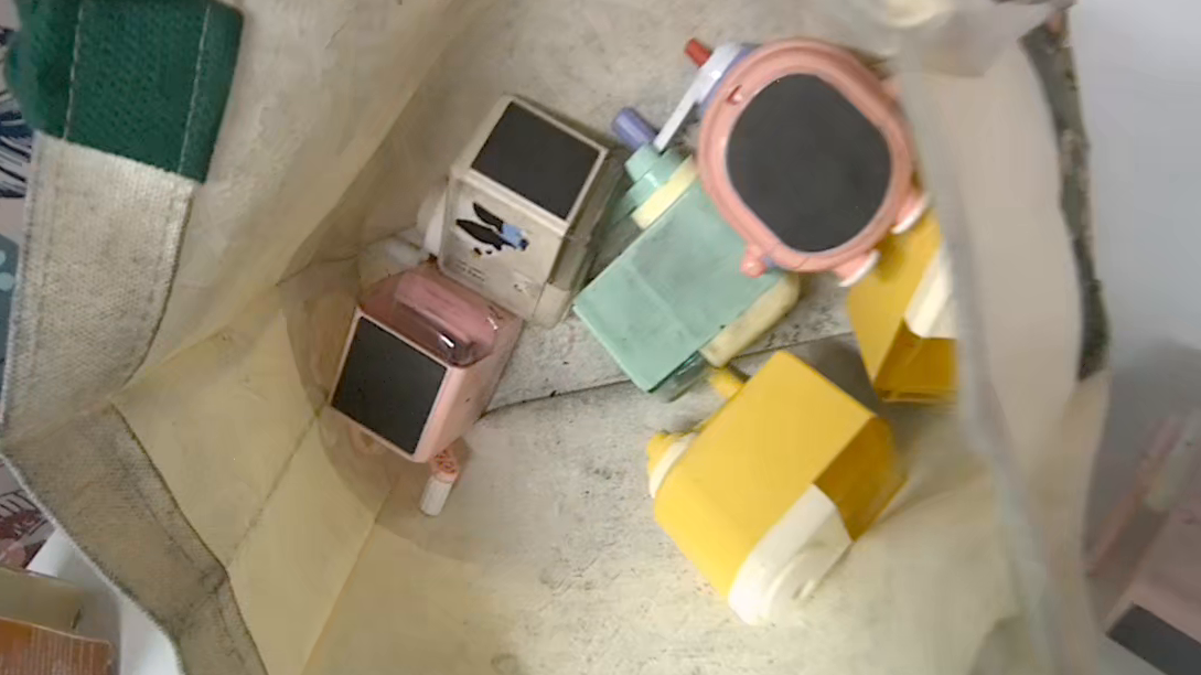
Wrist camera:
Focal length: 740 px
Is the width of the yellow sharpener at 783,477 above 5 cm? Answer in JSON. Answer: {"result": true}
